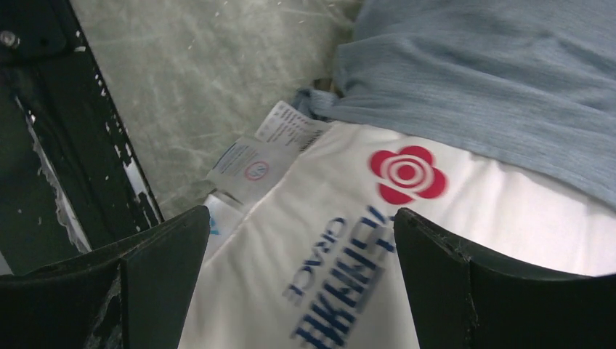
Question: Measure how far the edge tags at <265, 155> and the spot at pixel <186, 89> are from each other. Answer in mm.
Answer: 126mm

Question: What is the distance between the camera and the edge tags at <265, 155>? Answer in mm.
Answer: Somewhere near 247mm.

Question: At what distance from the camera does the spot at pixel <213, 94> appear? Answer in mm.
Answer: Approximately 317mm.

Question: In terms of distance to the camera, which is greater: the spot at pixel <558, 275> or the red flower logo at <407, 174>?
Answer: The red flower logo at <407, 174> sits farther back.

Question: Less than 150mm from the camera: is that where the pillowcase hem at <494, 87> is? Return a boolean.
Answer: False

